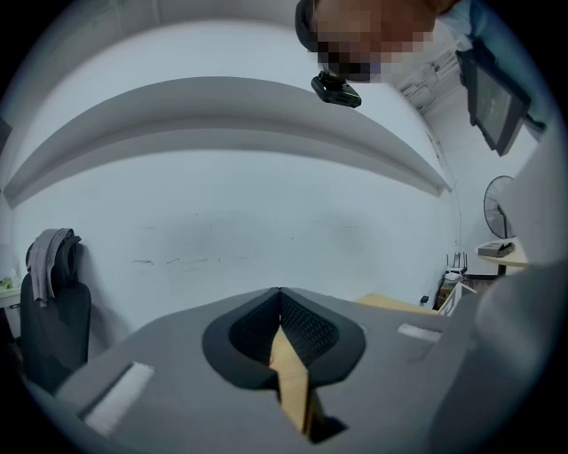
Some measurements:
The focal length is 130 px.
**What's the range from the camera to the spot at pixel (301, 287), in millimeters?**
413 mm, roughly.

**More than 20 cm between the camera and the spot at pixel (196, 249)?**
yep

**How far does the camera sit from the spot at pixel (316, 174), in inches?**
Roughly 19.1 in from the viewpoint.

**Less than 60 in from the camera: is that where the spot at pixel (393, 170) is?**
yep

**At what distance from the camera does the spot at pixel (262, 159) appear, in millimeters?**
That's 426 mm.

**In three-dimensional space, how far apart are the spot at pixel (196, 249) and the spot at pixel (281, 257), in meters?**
0.250 m

